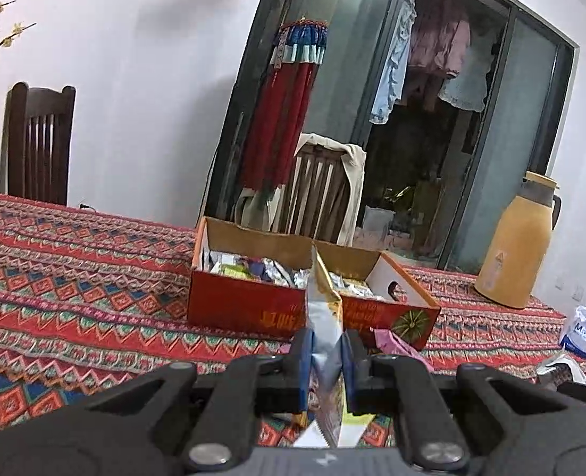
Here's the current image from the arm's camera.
1. Give an estimate of the distance between the point at (345, 205) and the point at (65, 11). Measure in m. Answer in a sentence.
It's about 1.44 metres.
2. Check: the point at (107, 424) nearer than 0.09 metres to camera?
yes
3. Estimate depth: the point at (464, 297). Measure in m. Tell me briefly.
Depth: 0.80 metres.
4. closer one? the point at (81, 199) / the point at (65, 11)
Answer in a sentence.
It's the point at (65, 11).
